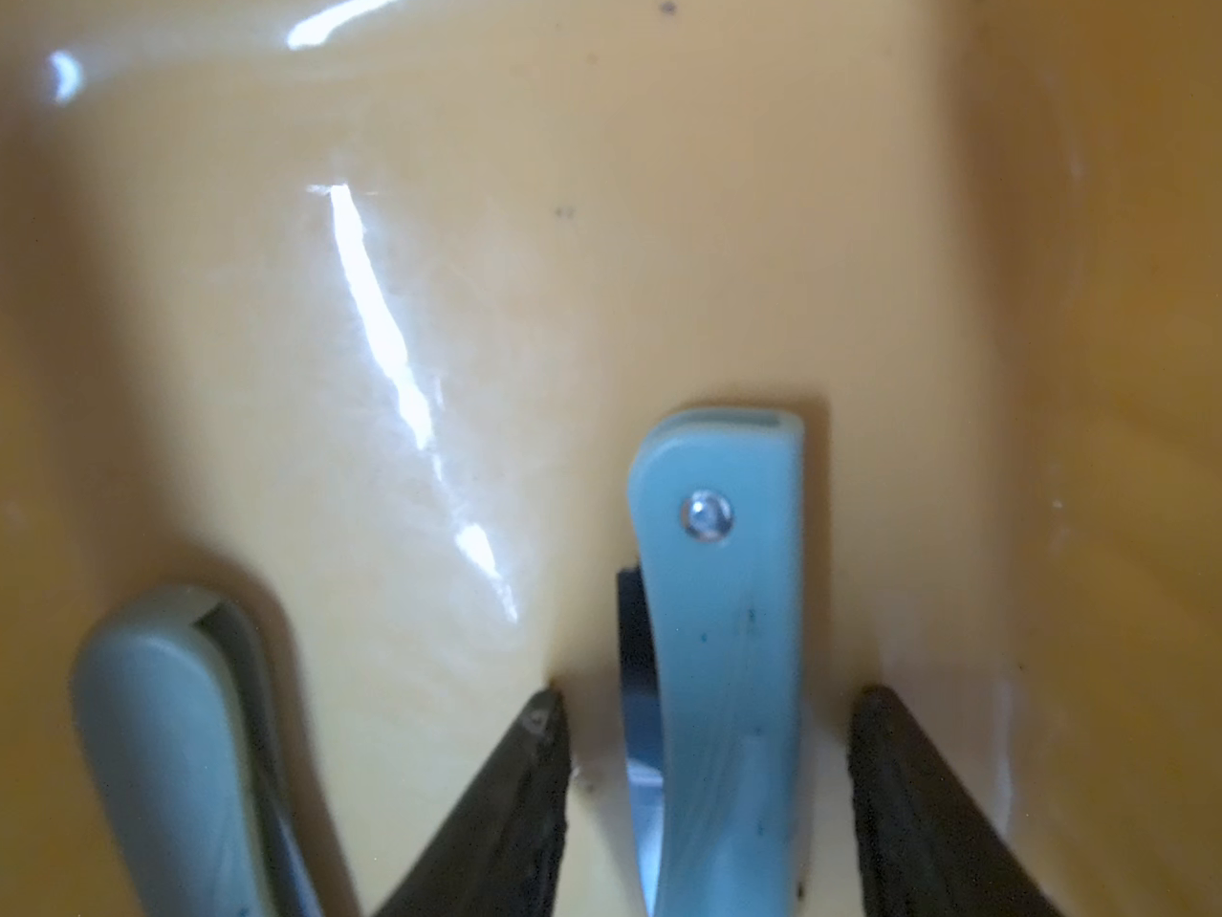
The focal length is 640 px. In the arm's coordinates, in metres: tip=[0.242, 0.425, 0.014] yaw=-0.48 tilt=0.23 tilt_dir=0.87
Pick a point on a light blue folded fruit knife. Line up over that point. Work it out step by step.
Light blue folded fruit knife: at (724, 640)
Spot straight below the gripper: (700, 731)
Offset right in the image ~ 0.002 m
Offset up in the image ~ 0.022 m
Image right, in the arm's axes = (cos(yaw), sin(yaw)) = (cos(-0.48), sin(-0.48)) = (0.887, -0.462)
Image up, in the arm's axes = (-sin(yaw), cos(yaw)) = (0.462, 0.887)
Move = offset right * image right + offset up * image up = 0.002 * (0.887, -0.462) + 0.022 * (0.462, 0.887) = (0.012, 0.019) m
Goal = tip + move = (0.242, 0.425) + (0.012, 0.019) = (0.254, 0.444) m
Distance to move = sqrt(0.012**2 + 0.019**2) = 0.022 m
Lined up to begin with (within 0.02 m)? 0.022 >= 0.02, so no
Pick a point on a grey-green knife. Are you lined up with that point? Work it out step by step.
Grey-green knife: at (161, 768)
Spot straight below the gripper: (700, 731)
Offset right in the image ~ -0.074 m
Offset up in the image ~ 0.001 m
Image right, in the arm's axes = (cos(yaw), sin(yaw)) = (cos(-0.48), sin(-0.48)) = (0.887, -0.462)
Image up, in the arm's axes = (-sin(yaw), cos(yaw)) = (0.462, 0.887)
Move = offset right * image right + offset up * image up = -0.074 * (0.887, -0.462) + 0.001 * (0.462, 0.887) = (-0.065, 0.035) m
Goal = tip + move = (0.242, 0.425) + (-0.065, 0.035) = (0.177, 0.460) m
Distance to move = sqrt((-0.065)**2 + 0.035**2) = 0.074 m
Lined up (within 0.02 m)? 0.074 >= 0.02, so no
